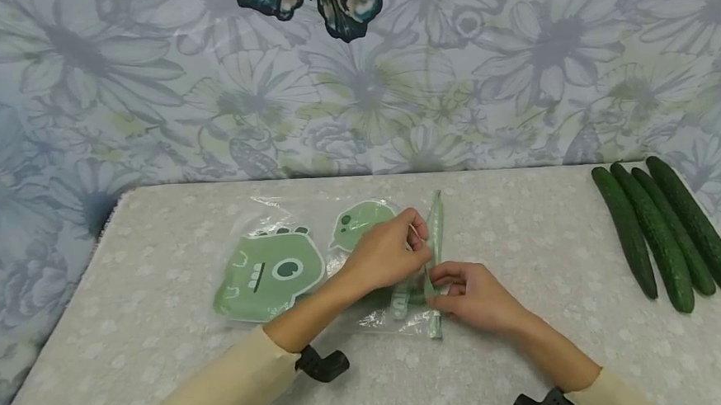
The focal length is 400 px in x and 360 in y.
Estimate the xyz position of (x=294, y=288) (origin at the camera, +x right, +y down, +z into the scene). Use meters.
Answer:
(-0.089, 0.133, 0.593)

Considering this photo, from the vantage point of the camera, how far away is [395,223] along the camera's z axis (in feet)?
1.669

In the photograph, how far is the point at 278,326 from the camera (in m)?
0.439

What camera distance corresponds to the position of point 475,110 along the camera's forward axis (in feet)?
1.950

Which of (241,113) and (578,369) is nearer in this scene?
(578,369)

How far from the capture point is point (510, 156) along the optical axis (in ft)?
2.229

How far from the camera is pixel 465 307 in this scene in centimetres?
48.3

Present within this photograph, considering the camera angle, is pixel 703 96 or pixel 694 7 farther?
pixel 703 96

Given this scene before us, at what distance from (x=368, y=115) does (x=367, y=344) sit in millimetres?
362

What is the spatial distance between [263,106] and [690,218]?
2.286 feet

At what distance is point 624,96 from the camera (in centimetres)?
55.5

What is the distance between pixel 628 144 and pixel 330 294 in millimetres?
597

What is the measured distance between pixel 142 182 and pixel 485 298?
2.066 ft

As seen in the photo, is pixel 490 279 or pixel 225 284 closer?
pixel 490 279

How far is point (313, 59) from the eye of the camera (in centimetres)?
55.3

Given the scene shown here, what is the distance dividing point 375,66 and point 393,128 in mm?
130

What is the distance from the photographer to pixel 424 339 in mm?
534

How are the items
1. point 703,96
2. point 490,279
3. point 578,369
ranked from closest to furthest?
point 578,369
point 490,279
point 703,96

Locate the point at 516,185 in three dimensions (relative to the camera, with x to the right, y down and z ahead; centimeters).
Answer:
(27.8, -3.4, 67.8)

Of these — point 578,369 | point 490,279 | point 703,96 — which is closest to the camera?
point 578,369

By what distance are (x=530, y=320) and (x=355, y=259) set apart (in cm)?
22.0

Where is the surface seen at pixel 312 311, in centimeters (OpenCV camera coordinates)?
(-4.9, 12.8, 44.4)

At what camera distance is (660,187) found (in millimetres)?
607
